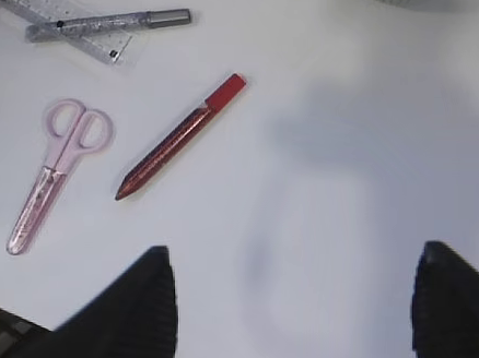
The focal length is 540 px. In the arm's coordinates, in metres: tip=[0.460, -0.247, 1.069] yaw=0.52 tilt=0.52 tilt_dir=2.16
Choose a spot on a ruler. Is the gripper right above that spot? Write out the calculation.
Ruler: at (33, 0)
Going straight down, the gripper lands at: (300, 214)
Gap right in the picture: about -0.215 m
Gap up in the picture: about 0.175 m
Picture right, in the arm's axes = (cos(yaw), sin(yaw)) = (cos(0.52), sin(0.52)) = (0.868, 0.497)
Picture up, in the arm's axes = (-sin(yaw), cos(yaw)) = (-0.497, 0.868)
Move = gap right * picture right + gap up * picture up = -0.215 * (0.868, 0.497) + 0.175 * (-0.497, 0.868) = (-0.274, 0.045) m
Target = tip + move = (0.460, -0.247) + (-0.274, 0.045) = (0.186, -0.202) m
Distance to move = sqrt((-0.274)^2 + 0.045^2) = 0.278 m
Lined up (within 0.02 m)? 0.278 >= 0.02, so no
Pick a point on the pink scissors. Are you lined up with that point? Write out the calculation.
Pink scissors: at (67, 145)
Going straight down, the gripper lands at: (300, 214)
Gap right in the picture: about -0.180 m
Gap up in the picture: about 0.054 m
Picture right, in the arm's axes = (cos(yaw), sin(yaw)) = (cos(0.52), sin(0.52)) = (0.868, 0.497)
Picture up, in the arm's axes = (-sin(yaw), cos(yaw)) = (-0.497, 0.868)
Move = gap right * picture right + gap up * picture up = -0.180 * (0.868, 0.497) + 0.054 * (-0.497, 0.868) = (-0.183, -0.043) m
Target = tip + move = (0.460, -0.247) + (-0.183, -0.043) = (0.277, -0.290) m
Distance to move = sqrt((-0.183)^2 + (-0.043)^2) = 0.188 m
Lined up (within 0.02 m)? 0.188 >= 0.02, so no
